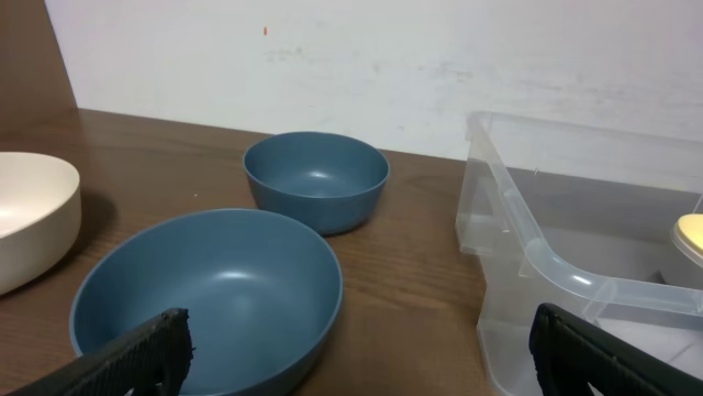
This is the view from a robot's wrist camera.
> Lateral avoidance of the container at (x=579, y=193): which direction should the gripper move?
left
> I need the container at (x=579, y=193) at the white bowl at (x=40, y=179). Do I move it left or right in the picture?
left
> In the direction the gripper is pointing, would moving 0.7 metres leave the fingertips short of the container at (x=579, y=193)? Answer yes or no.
no
